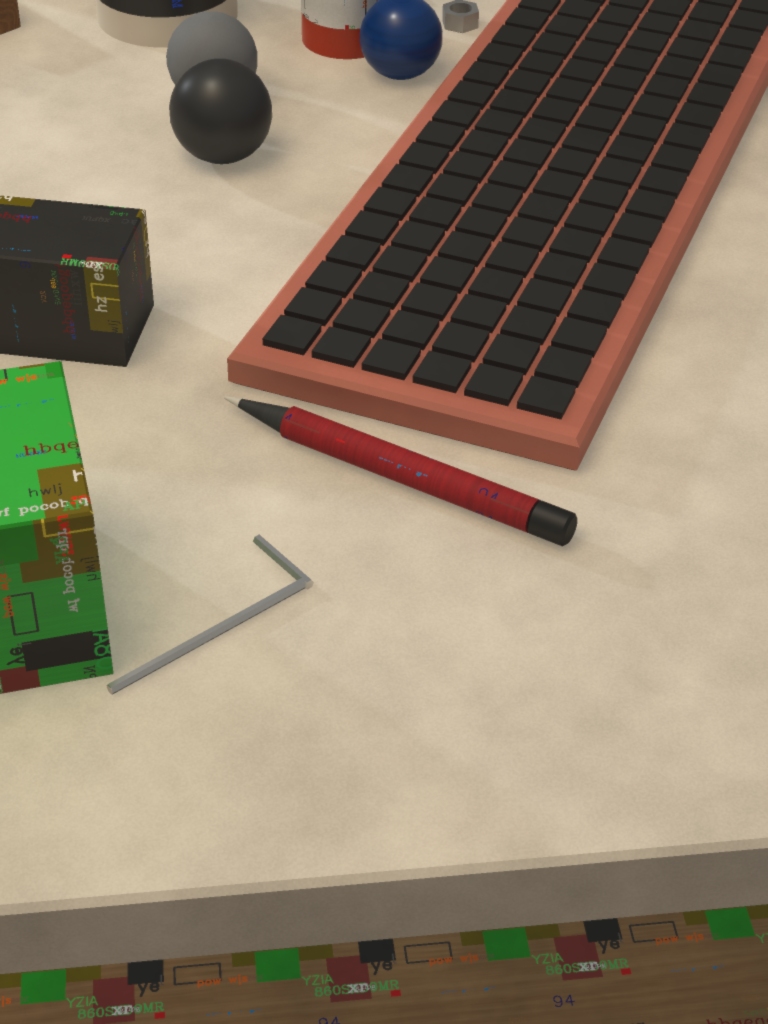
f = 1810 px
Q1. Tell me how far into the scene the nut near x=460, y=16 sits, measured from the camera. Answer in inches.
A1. 33.4

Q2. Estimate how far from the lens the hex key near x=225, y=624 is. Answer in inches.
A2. 21.8

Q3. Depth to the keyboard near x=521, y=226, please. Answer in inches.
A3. 27.5

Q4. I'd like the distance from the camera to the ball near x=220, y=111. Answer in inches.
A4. 28.8

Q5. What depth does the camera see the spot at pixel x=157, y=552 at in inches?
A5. 22.9

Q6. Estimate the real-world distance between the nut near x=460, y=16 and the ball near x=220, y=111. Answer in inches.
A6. 6.7

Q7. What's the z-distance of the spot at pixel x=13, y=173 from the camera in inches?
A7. 29.7

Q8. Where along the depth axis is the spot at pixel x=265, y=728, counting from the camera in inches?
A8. 20.7

